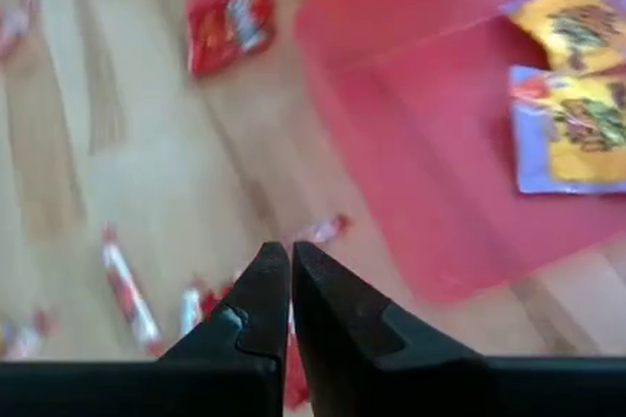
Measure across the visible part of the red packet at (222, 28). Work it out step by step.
Physical span ≈ 6.6 cm
Opposite edges: (188, 38), (273, 15)
Apparent span = √((273 - 188)² + (38 - 15)²) = 88 px
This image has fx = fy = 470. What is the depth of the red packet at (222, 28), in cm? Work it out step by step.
Depth = focal length × physical span / apparent span = 470 × 6.6 / 88 = 35.2 cm
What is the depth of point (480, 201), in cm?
27.1
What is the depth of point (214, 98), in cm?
33.1
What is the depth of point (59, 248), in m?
0.291
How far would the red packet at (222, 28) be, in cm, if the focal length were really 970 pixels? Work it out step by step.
Depth = focal length × physical span / apparent span = 970 × 6.6 / 88 = 72.8 cm
